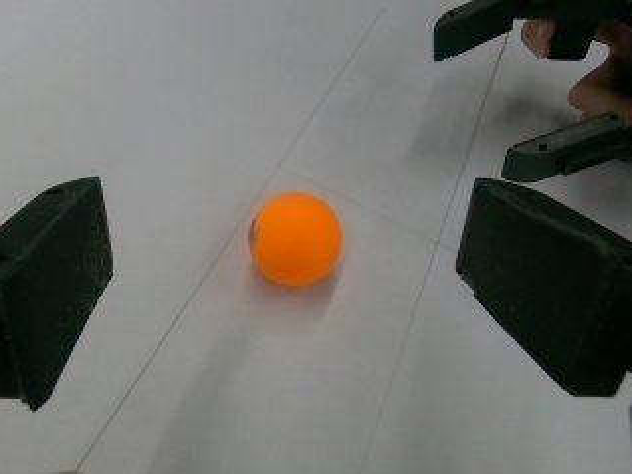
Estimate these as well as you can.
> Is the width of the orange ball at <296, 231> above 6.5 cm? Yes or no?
no
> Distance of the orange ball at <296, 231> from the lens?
17 cm
